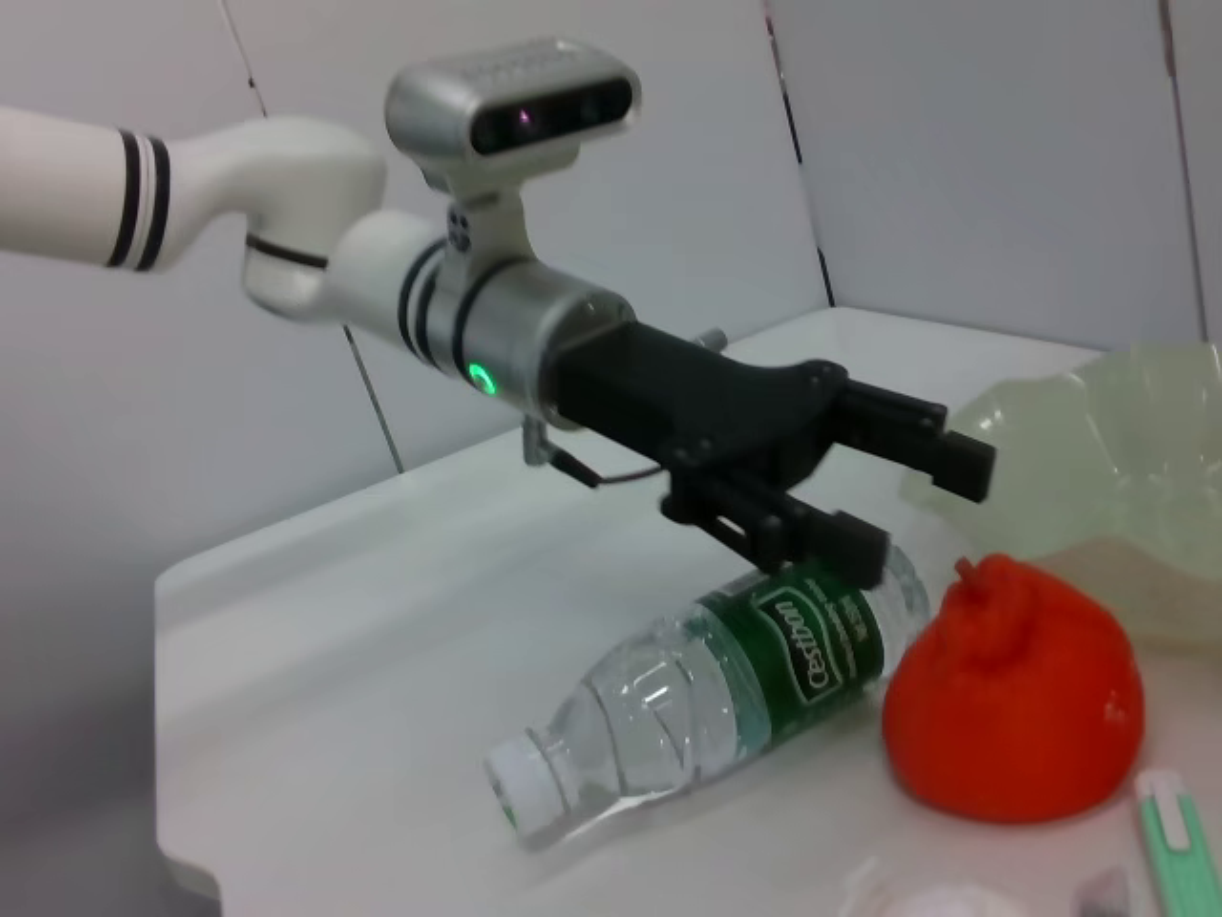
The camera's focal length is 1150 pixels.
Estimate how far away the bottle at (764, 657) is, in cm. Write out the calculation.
Physical size ≈ 18.0 cm
Opposite edges: (501, 802), (919, 573)
Apparent size = √((919 − 501)² + (802 − 573)²) = 477 px
Distance from the camera = focal length × physical size ÷ apparent size = 1150 × 18.0 ÷ 477 = 43.4 cm
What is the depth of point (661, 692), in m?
0.413
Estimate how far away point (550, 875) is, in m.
0.409
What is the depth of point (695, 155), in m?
0.927
